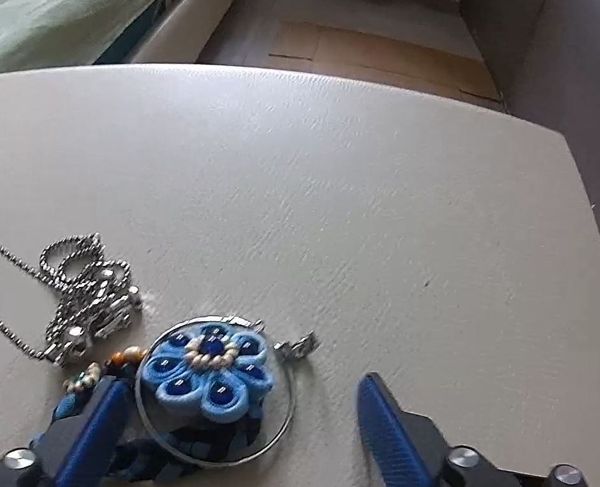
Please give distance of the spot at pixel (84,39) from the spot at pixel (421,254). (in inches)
18.1 in
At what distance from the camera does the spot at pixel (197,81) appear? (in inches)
8.2 in
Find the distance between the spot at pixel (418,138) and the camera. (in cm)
19.0 cm
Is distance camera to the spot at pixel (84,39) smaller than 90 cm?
yes
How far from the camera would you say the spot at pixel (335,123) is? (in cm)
19.2 cm
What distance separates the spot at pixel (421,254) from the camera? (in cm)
15.2 cm
